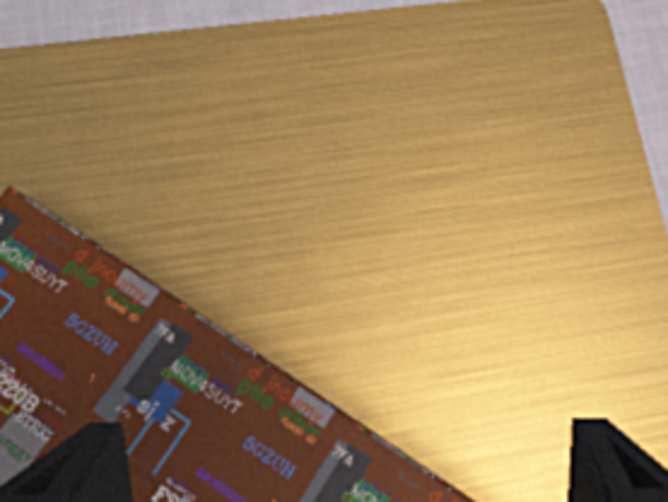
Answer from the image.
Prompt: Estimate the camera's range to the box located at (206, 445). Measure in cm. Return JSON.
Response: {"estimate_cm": 23.3}

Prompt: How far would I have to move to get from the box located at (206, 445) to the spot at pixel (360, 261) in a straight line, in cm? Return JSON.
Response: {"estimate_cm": 8.4}

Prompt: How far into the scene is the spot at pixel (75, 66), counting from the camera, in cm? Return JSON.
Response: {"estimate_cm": 27.8}

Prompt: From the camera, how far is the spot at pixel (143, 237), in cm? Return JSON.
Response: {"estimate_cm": 26.7}

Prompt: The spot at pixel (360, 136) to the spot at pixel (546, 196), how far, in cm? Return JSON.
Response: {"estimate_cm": 7.9}

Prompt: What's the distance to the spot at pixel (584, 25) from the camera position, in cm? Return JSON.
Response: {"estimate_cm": 28.4}

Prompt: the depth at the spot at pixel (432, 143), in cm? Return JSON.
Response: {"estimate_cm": 27.5}

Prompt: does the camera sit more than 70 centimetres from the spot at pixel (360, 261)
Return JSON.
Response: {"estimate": false}

